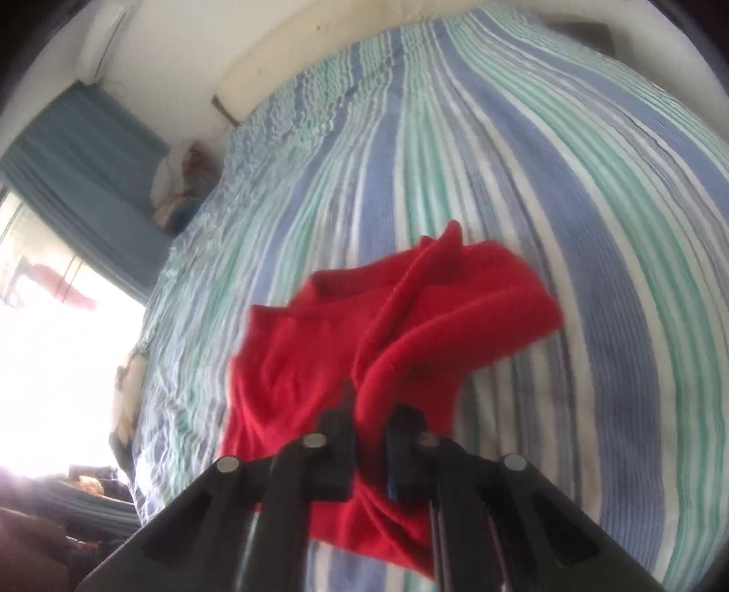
[request] Give me the range from the camera to the spot at pixel x=357, y=275.
(A) 1204 millimeters
(B) 446 millimeters
(C) 271 millimeters
(D) 732 millimeters
[reply] (C) 271 millimeters
[request] In three-dimensional space, how far apart are the spot at pixel x=494, y=278 and the spot at pixel x=577, y=206?
(A) 74 millimeters
(B) 193 millimeters
(C) 119 millimeters
(D) 311 millimeters
[reply] (C) 119 millimeters
[request] In this picture, how far from the camera is the spot at pixel x=494, y=278?
(A) 173 millimeters
(B) 1590 millimeters
(C) 760 millimeters
(D) 363 millimeters
[reply] (A) 173 millimeters
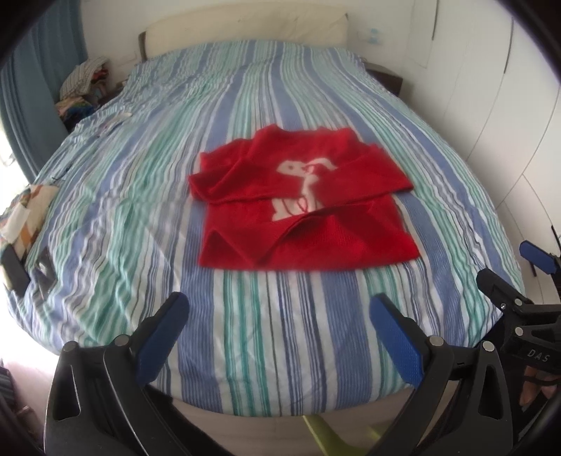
[request] Give me the range from the camera to the spot at pixel x=393, y=294.
(A) 1885 millimeters
(B) 523 millimeters
(C) 993 millimeters
(D) 275 millimeters
[reply] (D) 275 millimeters
[request] In three-dimensional space, how far apart are the spot at pixel x=173, y=357 and the spot at pixel x=386, y=182?
(A) 336 millimeters
(B) 473 millimeters
[reply] (B) 473 millimeters
[request] In this picture, how far from the camera is the spot at pixel x=386, y=182?
(A) 185 millimeters
(B) 390 millimeters
[reply] (B) 390 millimeters
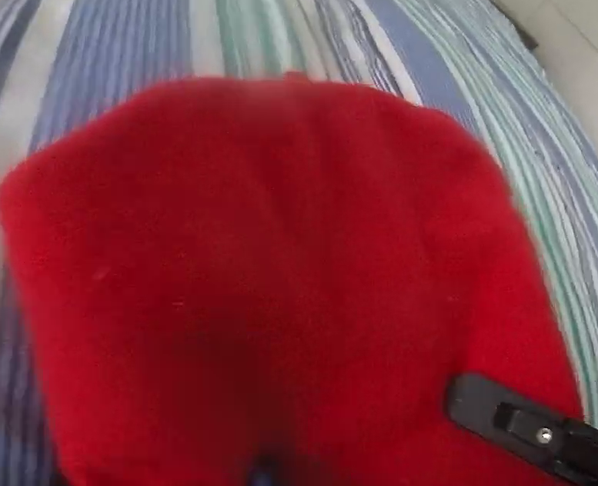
[request] Give me the range from the camera to the spot at pixel x=419, y=209.
(A) 155 millimeters
(B) 324 millimeters
(C) 224 millimeters
[reply] (A) 155 millimeters
[request] In three-dimensional space, how far apart are the spot at pixel x=144, y=127 and the spot at pixel x=489, y=366?
(A) 261 millimeters
(B) 55 millimeters
(C) 26 millimeters
(D) 120 millimeters
[reply] (D) 120 millimeters
[request] In this picture, how far from the camera is the spot at pixel x=419, y=432?
(A) 16 millimeters
(B) 32 millimeters
(C) 64 millimeters
(D) 125 millimeters
[reply] (D) 125 millimeters
